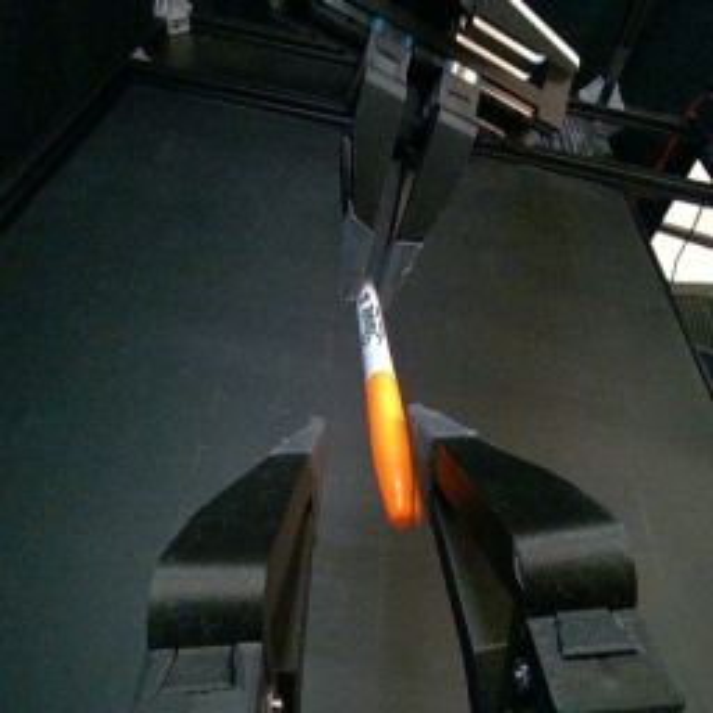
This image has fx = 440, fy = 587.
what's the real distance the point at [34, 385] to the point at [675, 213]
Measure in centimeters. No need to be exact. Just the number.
114
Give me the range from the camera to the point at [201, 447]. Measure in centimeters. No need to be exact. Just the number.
34
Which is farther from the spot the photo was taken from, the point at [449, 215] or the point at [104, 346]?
point at [449, 215]
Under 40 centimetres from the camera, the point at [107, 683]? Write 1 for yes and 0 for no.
1
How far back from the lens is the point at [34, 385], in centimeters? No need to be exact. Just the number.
35
